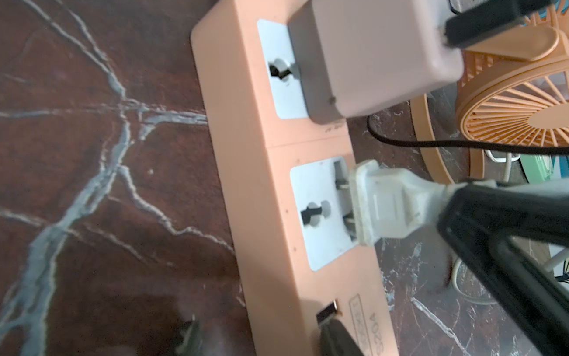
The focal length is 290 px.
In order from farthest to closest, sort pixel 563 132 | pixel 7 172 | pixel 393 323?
pixel 563 132
pixel 393 323
pixel 7 172

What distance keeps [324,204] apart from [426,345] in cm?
16.2

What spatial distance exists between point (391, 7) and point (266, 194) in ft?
0.206

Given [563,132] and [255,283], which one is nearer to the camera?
[255,283]

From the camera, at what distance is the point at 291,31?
0.105 meters

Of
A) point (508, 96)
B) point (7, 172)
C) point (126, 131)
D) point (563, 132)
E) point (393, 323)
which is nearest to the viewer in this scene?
point (7, 172)

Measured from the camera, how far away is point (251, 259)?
4.28 inches

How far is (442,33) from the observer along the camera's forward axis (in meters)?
0.083

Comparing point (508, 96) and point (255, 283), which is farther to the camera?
point (508, 96)

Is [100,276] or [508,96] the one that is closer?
[100,276]

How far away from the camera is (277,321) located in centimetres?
10.4

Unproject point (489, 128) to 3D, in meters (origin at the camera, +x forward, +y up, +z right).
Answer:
(0.268, 0.040, 0.174)

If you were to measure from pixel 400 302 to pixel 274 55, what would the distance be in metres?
0.167

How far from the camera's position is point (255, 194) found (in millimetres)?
102

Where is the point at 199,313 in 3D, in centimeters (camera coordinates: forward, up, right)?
(10.3, -4.5, -3.0)

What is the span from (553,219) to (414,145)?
139 mm

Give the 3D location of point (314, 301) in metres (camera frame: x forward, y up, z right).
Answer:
(0.100, -0.038, 0.009)

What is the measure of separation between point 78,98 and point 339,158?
0.306ft

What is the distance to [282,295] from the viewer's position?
0.329ft

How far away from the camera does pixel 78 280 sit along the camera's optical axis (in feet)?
0.261

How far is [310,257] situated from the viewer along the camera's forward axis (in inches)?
3.99

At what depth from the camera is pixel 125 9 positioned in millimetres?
97

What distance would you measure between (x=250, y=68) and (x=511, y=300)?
9.6cm
